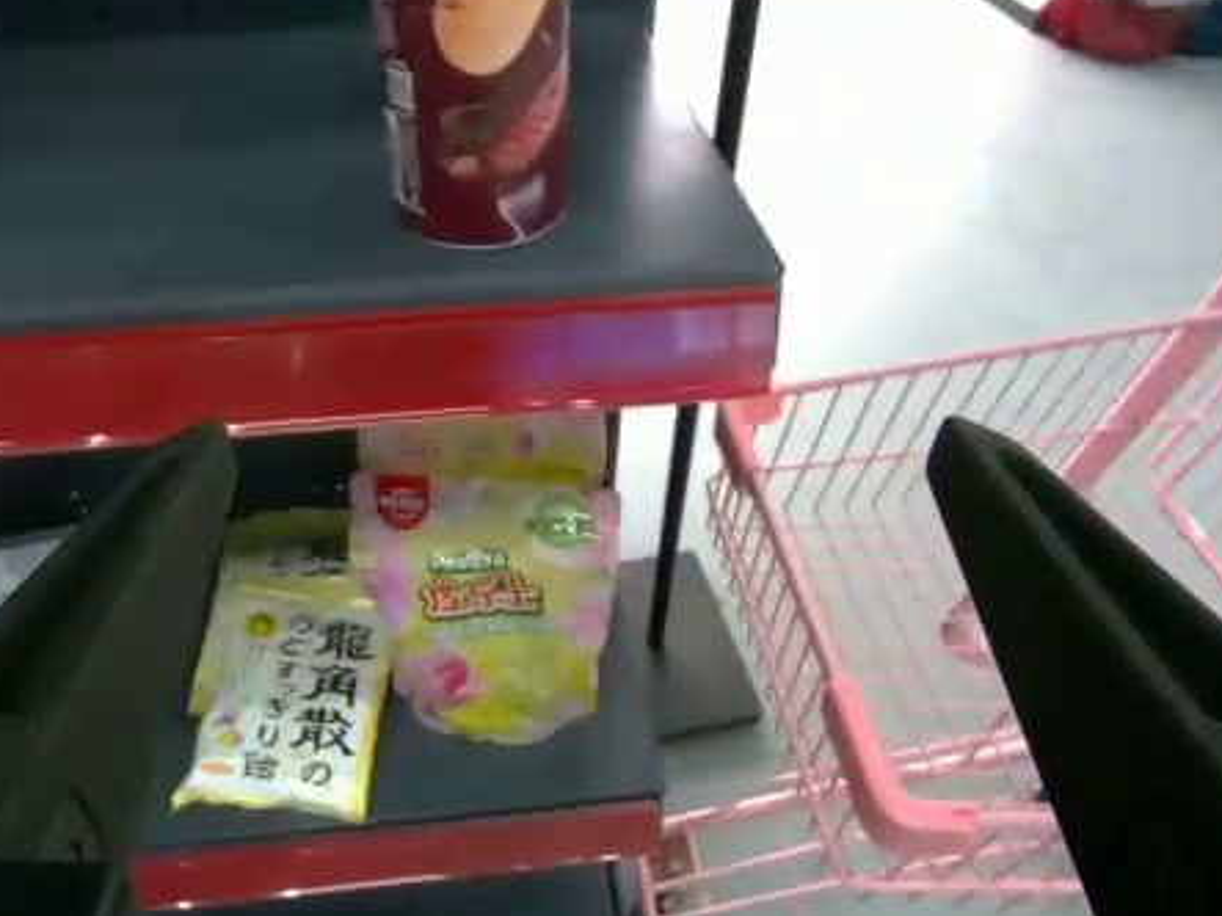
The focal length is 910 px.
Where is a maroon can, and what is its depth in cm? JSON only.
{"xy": [473, 108], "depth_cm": 29.4}
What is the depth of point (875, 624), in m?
1.31
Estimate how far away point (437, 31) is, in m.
0.28
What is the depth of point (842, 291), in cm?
200.9
